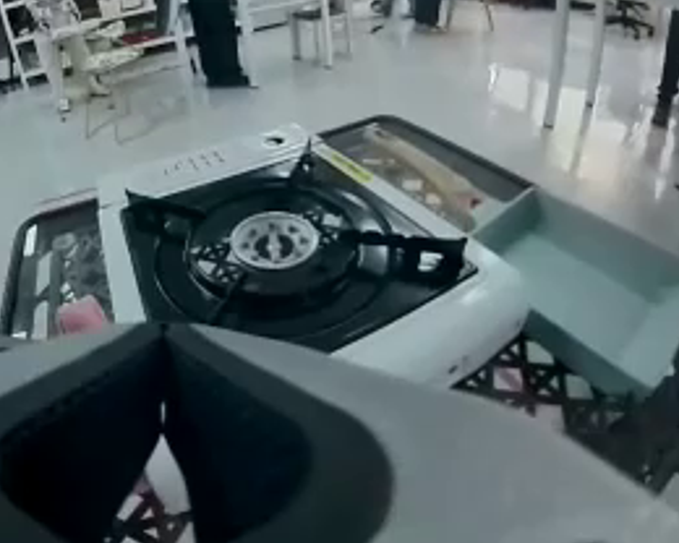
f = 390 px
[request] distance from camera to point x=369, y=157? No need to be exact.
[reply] 48 centimeters, roughly.
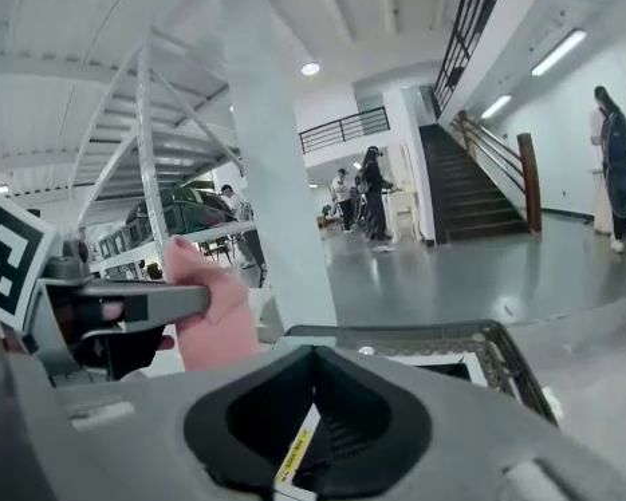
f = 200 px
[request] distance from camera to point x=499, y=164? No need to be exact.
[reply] 245 centimeters, roughly.
